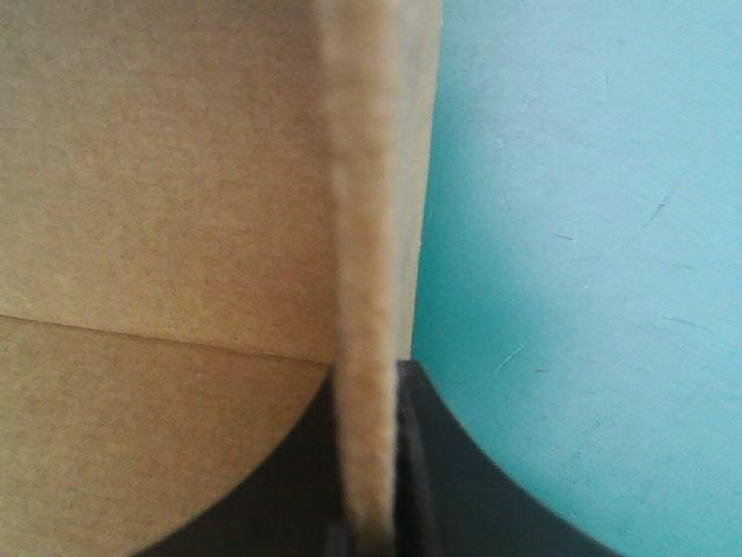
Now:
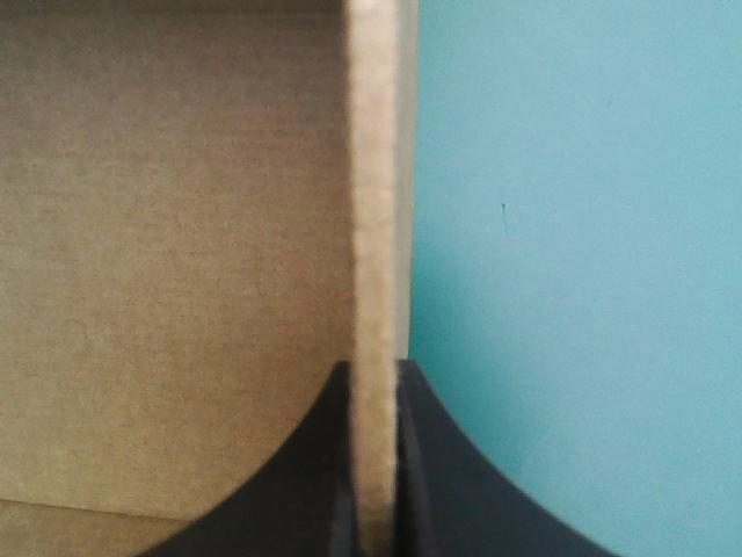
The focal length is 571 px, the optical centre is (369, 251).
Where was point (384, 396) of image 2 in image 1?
moved
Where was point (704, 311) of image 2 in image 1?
out of view
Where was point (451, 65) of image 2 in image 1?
out of view
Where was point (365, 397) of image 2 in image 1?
moved
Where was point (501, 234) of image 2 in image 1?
out of view
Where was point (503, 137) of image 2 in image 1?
out of view
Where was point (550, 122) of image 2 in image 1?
out of view
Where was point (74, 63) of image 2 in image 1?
out of view
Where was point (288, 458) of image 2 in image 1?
on the gripper
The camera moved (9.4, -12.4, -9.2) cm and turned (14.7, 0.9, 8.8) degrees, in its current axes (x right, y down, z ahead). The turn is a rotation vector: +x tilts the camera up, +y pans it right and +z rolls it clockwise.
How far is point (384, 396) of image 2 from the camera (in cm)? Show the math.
In image 1: it moved, so can't triangulate
Depth ~ 6.8 cm
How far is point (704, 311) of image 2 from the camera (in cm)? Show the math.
In image 1: out of view, so can't triangulate
Depth ~ 31.4 cm
